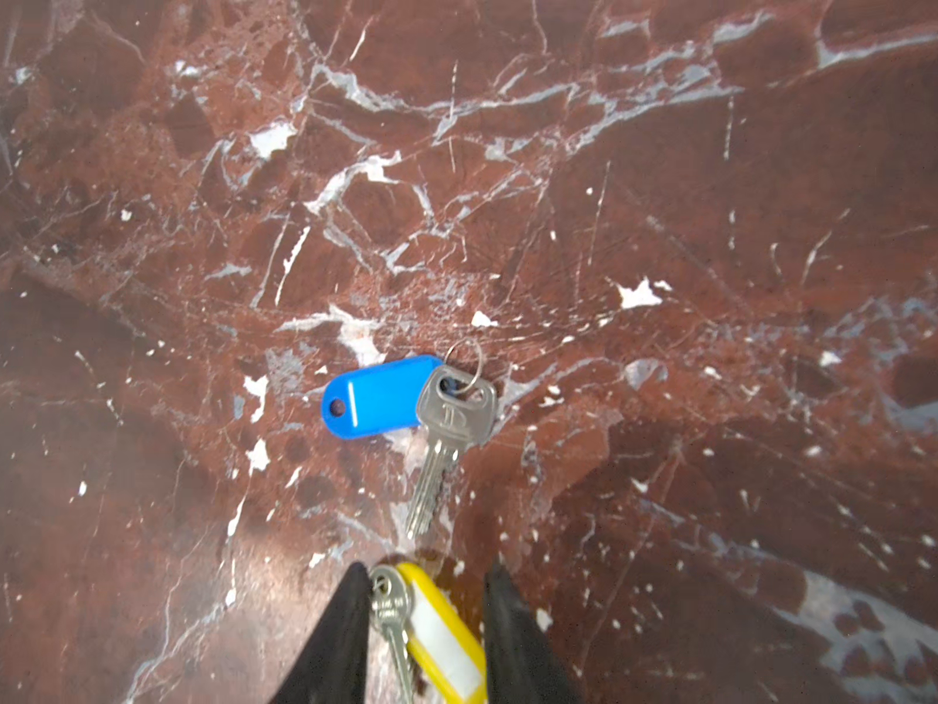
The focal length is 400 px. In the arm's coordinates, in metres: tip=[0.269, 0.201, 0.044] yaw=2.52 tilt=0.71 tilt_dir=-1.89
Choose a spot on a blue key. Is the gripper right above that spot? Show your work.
Blue key: pixel (379, 396)
Spot straight below the gripper: (444, 545)
Error right in the picture ≈ -0.021 m
Error up in the picture ≈ 0.044 m
Picture right, in the arm's axes = (cos(yaw), sin(yaw)) = (cos(2.52), sin(2.52)) = (-0.813, 0.582)
Picture up, in the arm's axes = (-sin(yaw), cos(yaw)) = (-0.582, -0.813)
Move = error right × picture right + error up × picture up = -0.021 × (-0.813, 0.582) + 0.044 × (-0.582, -0.813) = (-0.009, -0.048) m
Goal = tip + move = (0.269, 0.201) + (-0.009, -0.048) = (0.260, 0.153) m
Distance to move = √((-0.009)² + (-0.048)²) = 0.049 m
Lined up (within 0.02 m)? 0.049 ≥ 0.02, so no
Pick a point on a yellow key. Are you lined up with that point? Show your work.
Yellow key: pixel (439, 634)
Spot straight below the gripper: (444, 545)
Error right in the picture ≈ 0.000 m
Error up in the picture ≈ -0.021 m
Picture right, in the arm's axes = (cos(yaw), sin(yaw)) = (cos(2.52), sin(2.52)) = (-0.813, 0.582)
Picture up, in the arm's axes = (-sin(yaw), cos(yaw)) = (-0.582, -0.813)
Move = error right × picture right + error up × picture up = 0.000 × (-0.813, 0.582) + (-0.021) × (-0.582, -0.813) = (0.012, 0.017) m
Goal = tip + move = (0.269, 0.201) + (0.012, 0.017) = (0.281, 0.218) m
Distance to move = √(0.012² + 0.017²) = 0.021 m
Lined up (within 0.02 m)? 0.021 ≥ 0.02, so no
